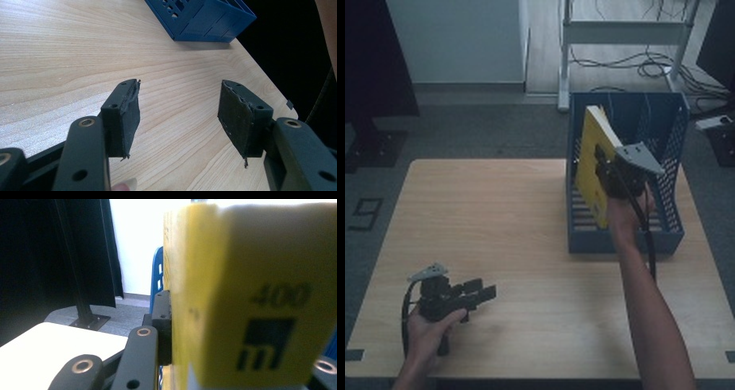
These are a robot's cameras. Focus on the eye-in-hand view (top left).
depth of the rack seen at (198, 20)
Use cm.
Close to 29.4 cm.
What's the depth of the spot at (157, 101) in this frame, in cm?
The camera is 20.4 cm from the spot at (157, 101).
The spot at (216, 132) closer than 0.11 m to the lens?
No.
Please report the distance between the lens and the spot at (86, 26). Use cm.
It's roughly 20.5 cm from the lens.
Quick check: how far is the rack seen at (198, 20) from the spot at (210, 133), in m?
Just about 0.190 m.
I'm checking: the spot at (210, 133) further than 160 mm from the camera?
Yes.
